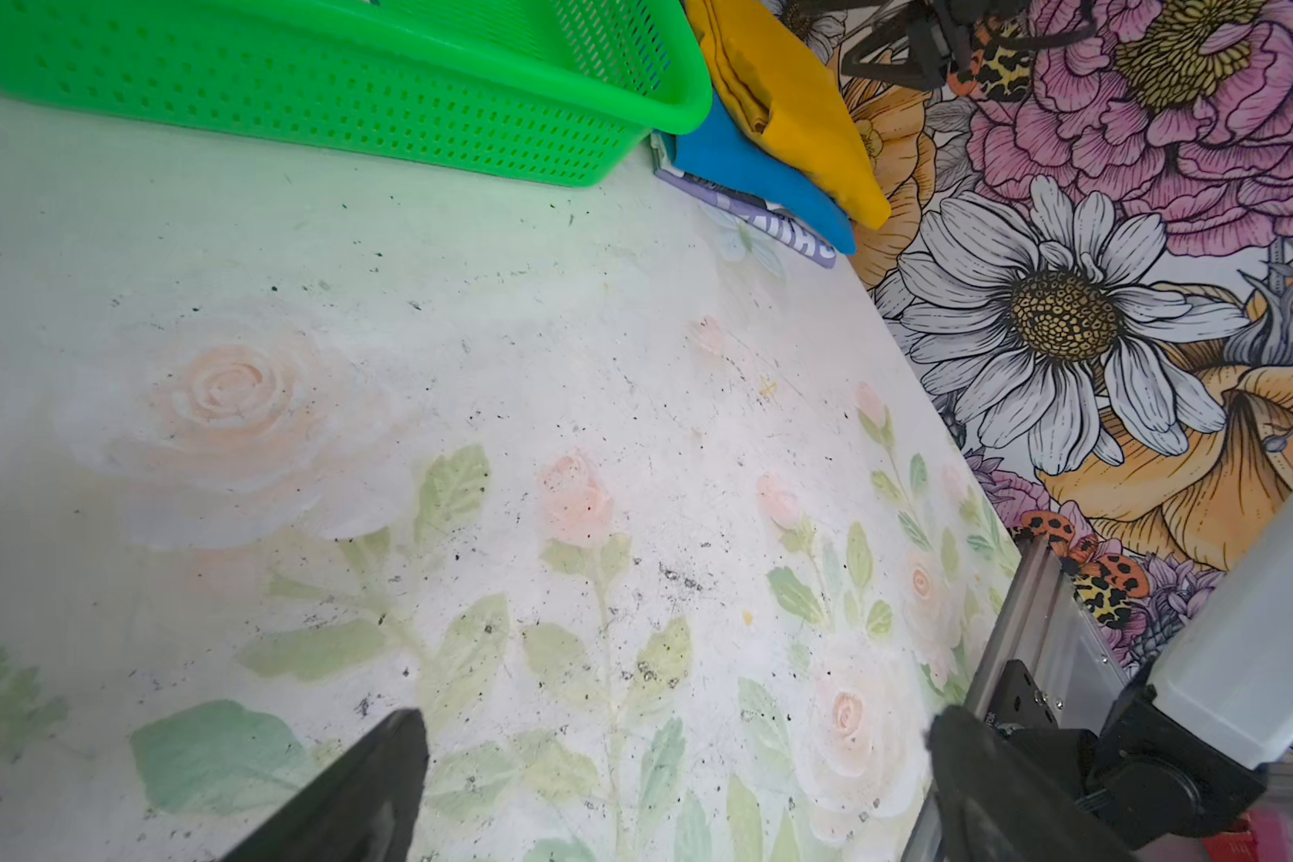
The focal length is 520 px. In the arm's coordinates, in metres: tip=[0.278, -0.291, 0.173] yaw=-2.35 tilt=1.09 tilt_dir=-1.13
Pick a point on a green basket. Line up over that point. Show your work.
Green basket: pixel (342, 65)
Spot straight below the gripper: (456, 757)
Error right in the picture ≈ -0.112 m
Error up in the picture ≈ 0.238 m
Picture right, in the arm's axes = (cos(yaw), sin(yaw)) = (cos(-2.35), sin(-2.35)) = (-0.703, -0.711)
Picture up, in the arm's axes = (-sin(yaw), cos(yaw)) = (0.711, -0.703)
Move = error right × picture right + error up × picture up = -0.112 × (-0.703, -0.711) + 0.238 × (0.711, -0.703) = (0.248, -0.088) m
New position = tip + move = (0.278, -0.291) + (0.248, -0.088) = (0.526, -0.379) m
Length of the move = √(0.248² + (-0.088)²) = 0.263 m
Lined up already (within 0.02 m)? 0.263 ≥ 0.02, so no
